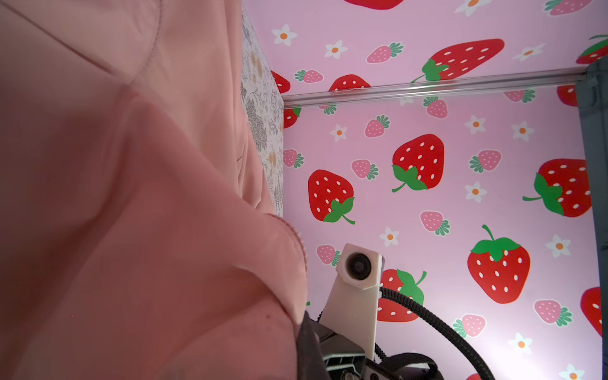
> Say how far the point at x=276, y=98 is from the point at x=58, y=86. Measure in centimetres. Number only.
61.6
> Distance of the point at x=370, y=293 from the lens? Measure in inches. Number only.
6.7
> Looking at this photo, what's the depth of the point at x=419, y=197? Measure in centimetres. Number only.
70.5
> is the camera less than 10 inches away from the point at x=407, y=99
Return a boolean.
False
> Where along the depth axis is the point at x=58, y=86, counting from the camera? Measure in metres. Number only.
0.088
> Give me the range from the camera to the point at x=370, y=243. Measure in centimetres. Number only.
72.5
